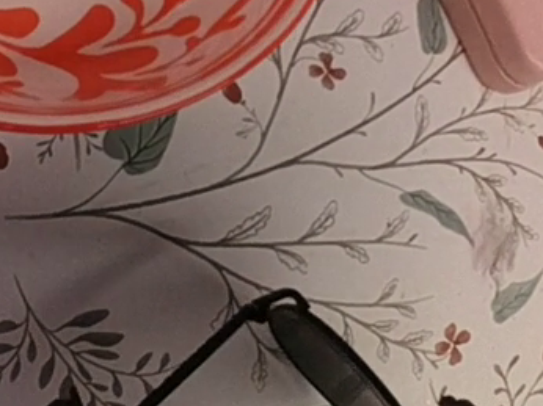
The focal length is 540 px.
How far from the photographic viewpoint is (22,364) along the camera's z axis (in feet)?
0.43

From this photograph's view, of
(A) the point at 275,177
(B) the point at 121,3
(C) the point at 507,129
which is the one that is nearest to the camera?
(B) the point at 121,3

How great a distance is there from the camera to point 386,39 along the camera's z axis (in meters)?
0.18

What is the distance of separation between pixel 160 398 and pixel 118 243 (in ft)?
0.15

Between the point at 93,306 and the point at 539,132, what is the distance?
17.8 centimetres

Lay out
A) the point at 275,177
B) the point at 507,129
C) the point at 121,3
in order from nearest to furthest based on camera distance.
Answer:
the point at 121,3
the point at 275,177
the point at 507,129

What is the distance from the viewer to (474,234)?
18.3cm

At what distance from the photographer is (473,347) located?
18.0 centimetres

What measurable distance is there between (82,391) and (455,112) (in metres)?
0.15

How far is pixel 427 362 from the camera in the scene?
17.3 cm

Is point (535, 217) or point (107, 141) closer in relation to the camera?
point (107, 141)

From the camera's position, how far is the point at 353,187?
0.17m

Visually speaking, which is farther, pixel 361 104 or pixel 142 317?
pixel 361 104

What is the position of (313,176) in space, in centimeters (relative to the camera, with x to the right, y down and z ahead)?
(1.3, -0.8, 16.2)

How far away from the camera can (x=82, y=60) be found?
0.12 metres

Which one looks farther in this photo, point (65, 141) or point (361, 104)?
point (361, 104)

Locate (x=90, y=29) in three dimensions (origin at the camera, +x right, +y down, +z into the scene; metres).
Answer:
(-0.046, -0.044, 0.126)

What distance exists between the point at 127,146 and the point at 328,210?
0.207ft

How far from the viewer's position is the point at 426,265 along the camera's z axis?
0.17 metres

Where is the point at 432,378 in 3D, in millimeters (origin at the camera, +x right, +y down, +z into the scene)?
(55, 61, 173)

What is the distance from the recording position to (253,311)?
6.03 inches

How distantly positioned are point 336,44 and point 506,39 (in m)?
0.06
